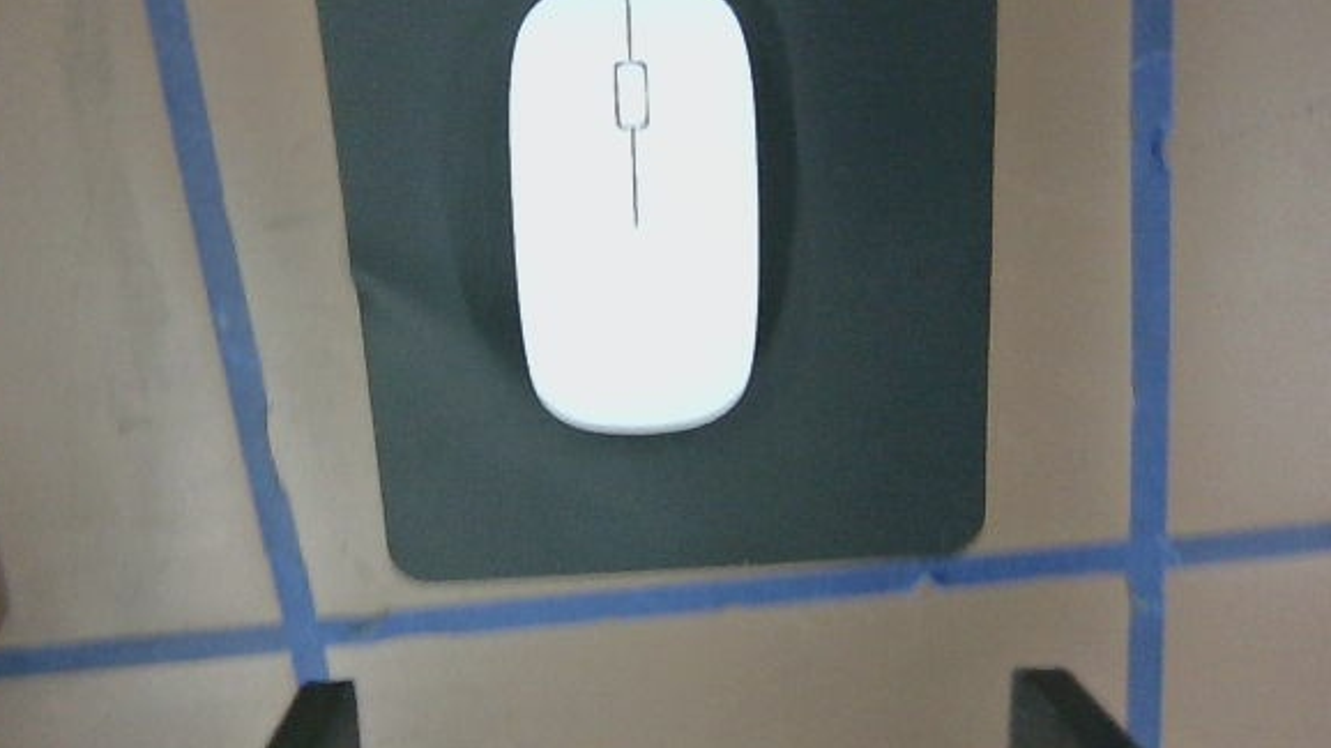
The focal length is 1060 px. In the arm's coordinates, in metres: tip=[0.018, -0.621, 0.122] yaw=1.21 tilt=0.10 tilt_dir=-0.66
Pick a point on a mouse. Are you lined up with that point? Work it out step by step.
Mouse: pixel (632, 116)
Going straight down, the gripper lands at: (659, 437)
Gap right in the picture: about -0.007 m
Gap up in the picture: about 0.086 m
Picture right, in the arm's axes = (cos(yaw), sin(yaw)) = (cos(1.21), sin(1.21)) = (0.353, 0.936)
Picture up, in the arm's axes = (-sin(yaw), cos(yaw)) = (-0.936, 0.353)
Move = gap right * picture right + gap up * picture up = -0.007 * (0.353, 0.936) + 0.086 * (-0.936, 0.353) = (-0.083, 0.024) m
Target = tip + move = (0.018, -0.621) + (-0.083, 0.024) = (-0.065, -0.597) m
Distance to move = sqrt((-0.083)^2 + 0.024^2) = 0.086 m
Lined up (within 0.02 m)? 0.086 >= 0.02, so no
